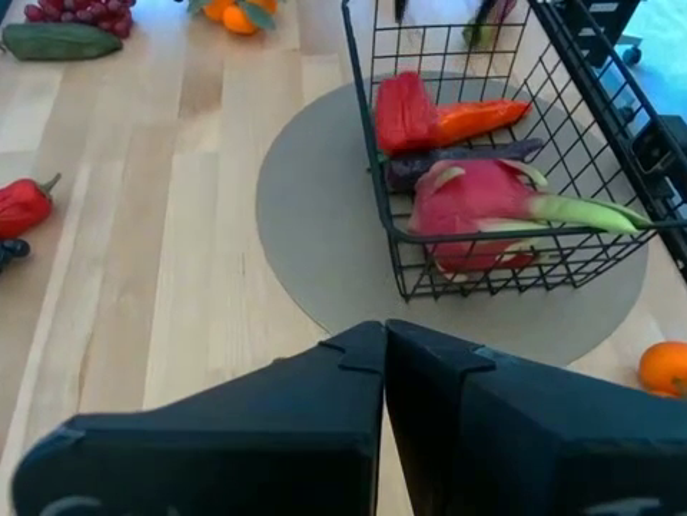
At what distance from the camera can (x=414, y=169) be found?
0.421 metres

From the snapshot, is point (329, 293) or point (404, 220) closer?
point (329, 293)

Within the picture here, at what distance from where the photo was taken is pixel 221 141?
0.488 m

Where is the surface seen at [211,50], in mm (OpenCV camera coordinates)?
(-162, -253, 567)

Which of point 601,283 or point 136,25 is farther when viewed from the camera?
point 136,25

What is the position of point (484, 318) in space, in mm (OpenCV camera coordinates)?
(119, 51, 391)

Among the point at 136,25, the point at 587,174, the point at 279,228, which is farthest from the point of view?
the point at 136,25

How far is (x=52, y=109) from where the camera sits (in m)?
0.505

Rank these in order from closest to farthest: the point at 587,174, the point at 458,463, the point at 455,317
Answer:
the point at 458,463
the point at 455,317
the point at 587,174

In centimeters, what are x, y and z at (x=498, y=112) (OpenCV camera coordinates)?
(16.2, -15.2, 48.6)

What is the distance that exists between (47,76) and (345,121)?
0.351 m

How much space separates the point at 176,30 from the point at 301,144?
25.5 cm

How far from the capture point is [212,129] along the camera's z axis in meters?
0.497

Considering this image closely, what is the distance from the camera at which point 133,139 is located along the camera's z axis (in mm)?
485

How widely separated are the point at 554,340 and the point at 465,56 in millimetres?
375

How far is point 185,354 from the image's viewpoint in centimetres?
36.6

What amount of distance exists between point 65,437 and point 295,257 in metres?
0.379

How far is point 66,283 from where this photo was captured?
39.5 cm

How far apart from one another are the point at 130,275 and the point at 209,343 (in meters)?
0.098

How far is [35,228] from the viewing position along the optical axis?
0.423 m

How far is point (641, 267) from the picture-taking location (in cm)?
42.2

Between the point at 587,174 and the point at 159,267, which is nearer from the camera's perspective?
the point at 159,267

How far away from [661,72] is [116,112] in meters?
2.184
